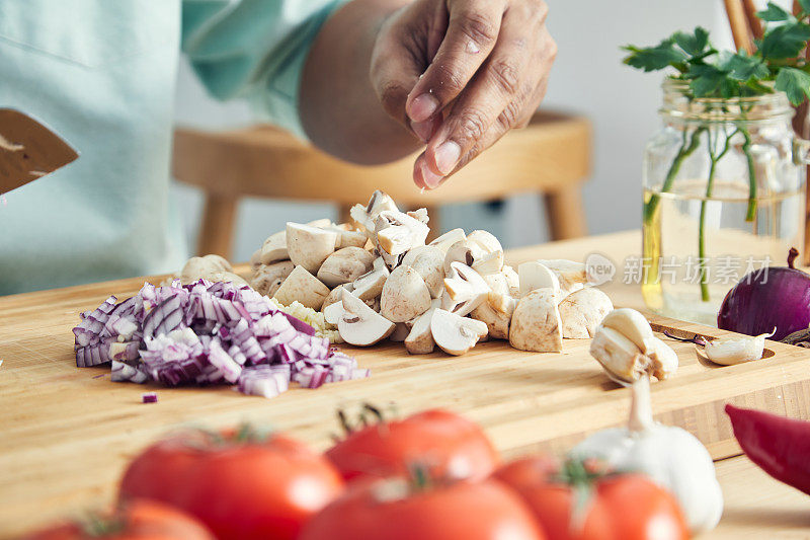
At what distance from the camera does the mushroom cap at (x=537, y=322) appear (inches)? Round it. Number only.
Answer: 32
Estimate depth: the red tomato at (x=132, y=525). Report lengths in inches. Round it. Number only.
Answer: 19
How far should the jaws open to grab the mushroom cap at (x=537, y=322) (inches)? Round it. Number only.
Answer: 1
